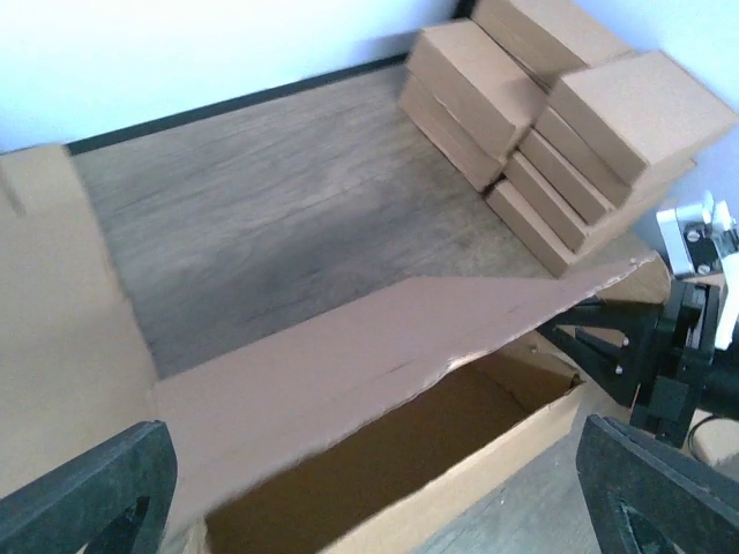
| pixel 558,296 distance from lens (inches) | 9.0 |
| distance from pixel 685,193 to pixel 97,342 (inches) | 28.9 |
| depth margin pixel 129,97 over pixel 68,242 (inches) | 3.0 |
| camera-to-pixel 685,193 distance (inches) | 24.6 |
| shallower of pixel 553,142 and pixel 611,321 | pixel 611,321 |
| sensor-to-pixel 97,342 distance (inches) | 15.3 |
